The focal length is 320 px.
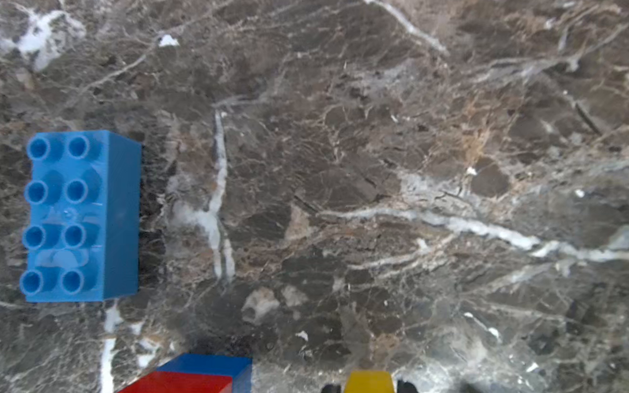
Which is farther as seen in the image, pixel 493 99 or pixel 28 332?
pixel 28 332

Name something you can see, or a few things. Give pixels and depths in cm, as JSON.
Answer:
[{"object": "long blue brick", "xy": [81, 215], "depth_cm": 14.1}]

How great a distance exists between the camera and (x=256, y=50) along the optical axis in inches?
6.23

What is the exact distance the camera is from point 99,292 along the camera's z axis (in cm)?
13.6

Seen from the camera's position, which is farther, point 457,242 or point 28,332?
point 28,332

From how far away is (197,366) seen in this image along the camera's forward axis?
0.435 feet

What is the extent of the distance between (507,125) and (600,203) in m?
0.050

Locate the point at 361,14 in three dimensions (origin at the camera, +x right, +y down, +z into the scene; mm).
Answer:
(23, -78, 151)

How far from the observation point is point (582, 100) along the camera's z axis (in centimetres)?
12.6

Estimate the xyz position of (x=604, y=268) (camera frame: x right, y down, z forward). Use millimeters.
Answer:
(122, 28, 116)

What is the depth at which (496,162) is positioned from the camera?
131 mm

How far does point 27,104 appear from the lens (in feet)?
0.580

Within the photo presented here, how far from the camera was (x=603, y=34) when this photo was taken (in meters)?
0.128

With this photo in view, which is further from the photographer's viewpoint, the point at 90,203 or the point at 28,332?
the point at 28,332

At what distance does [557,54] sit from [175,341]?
206 millimetres

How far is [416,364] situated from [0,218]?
20.0 centimetres

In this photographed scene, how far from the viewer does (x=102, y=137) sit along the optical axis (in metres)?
0.144

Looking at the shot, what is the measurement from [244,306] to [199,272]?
2.5 cm
